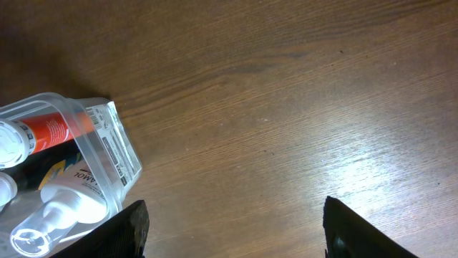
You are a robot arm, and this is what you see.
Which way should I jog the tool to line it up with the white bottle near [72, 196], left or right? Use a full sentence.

For alignment with the white bottle near [72, 196], the direction of travel is left.

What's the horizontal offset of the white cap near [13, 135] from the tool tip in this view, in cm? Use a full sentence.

Laterally, the white cap near [13, 135] lies away from the gripper tips by 14.4 centimetres to the left.

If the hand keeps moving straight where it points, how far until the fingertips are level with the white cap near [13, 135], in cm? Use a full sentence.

Looking down the gripper's axis, the fingertips are behind the white cap near [13, 135] by 6.6 centimetres.

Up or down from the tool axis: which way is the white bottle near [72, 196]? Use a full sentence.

In the gripper frame, pointing straight at the white bottle near [72, 196] requires the gripper to move down.

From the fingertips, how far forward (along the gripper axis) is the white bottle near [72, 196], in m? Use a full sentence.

The forward distance from the fingertips along the approach axis to the white bottle near [72, 196] is 0.090 metres.

